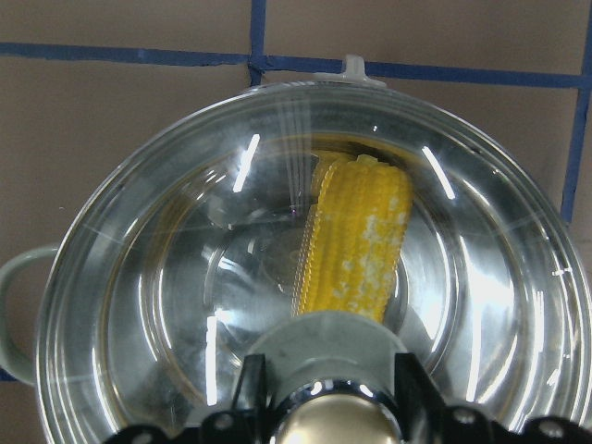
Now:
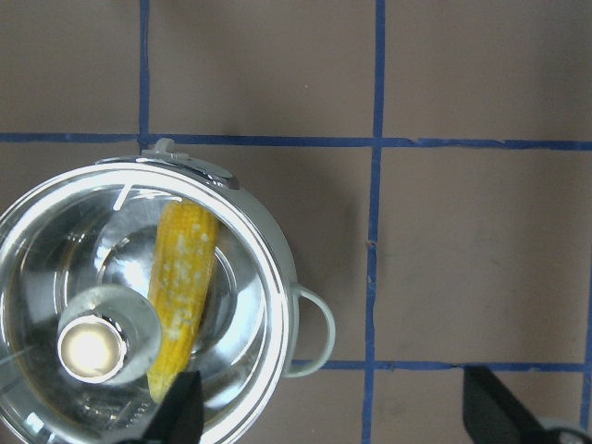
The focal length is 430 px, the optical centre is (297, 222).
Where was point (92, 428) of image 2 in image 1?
out of view
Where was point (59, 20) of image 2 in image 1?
out of view
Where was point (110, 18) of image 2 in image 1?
out of view
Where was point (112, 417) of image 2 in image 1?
out of view
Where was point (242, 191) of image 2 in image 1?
hidden
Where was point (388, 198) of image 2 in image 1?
[591, 161]
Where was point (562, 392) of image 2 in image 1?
out of view
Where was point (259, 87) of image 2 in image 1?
out of view
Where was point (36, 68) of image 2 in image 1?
out of view
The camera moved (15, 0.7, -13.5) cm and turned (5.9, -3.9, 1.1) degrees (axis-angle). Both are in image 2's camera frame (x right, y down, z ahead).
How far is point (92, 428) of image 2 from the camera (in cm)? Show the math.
In image 1: out of view, so can't triangulate
Estimated depth ≈ 34.5 cm
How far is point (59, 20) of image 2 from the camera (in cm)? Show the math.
In image 1: out of view, so can't triangulate
Estimated depth ≈ 43.6 cm
